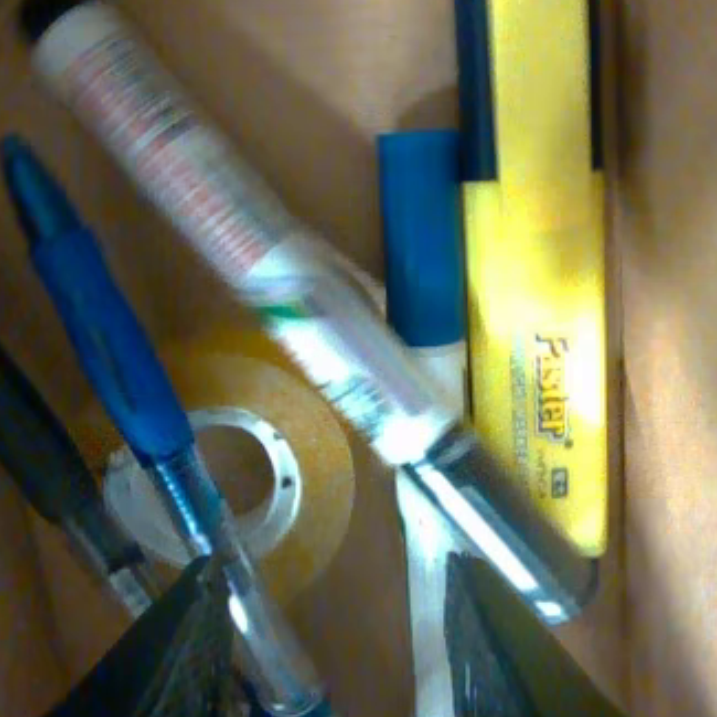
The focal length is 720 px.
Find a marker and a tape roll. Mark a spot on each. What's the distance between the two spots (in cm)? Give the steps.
Marker: pixel (95, 65), depth ≈ 12.1 cm
Tape roll: pixel (243, 389), depth ≈ 13.6 cm
Gap across the image ≈ 6.1 cm
Depth gap = 13.6 - 12.1 = 1.5 cm
Distance = sqrt(gap across the image^2 + depth gap^2) = sqrt(6.1^2 + 1.5^2) = 6.3 cm
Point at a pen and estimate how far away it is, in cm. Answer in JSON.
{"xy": [7, 411], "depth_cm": 12.2}
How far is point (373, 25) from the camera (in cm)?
13.1
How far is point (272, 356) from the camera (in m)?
0.137
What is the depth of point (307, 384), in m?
0.136
